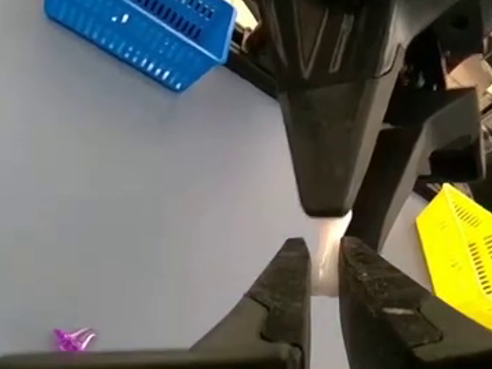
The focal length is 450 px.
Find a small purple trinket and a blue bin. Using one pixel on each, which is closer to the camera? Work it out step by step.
Small purple trinket: pixel (82, 340), depth ≈ 22.5 cm
Blue bin: pixel (161, 35), depth ≈ 35.5 cm
Compare the depths: 22.5 < 35.5
Answer: small purple trinket
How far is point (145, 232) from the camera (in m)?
0.291
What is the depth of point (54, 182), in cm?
27.0
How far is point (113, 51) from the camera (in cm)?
37.0
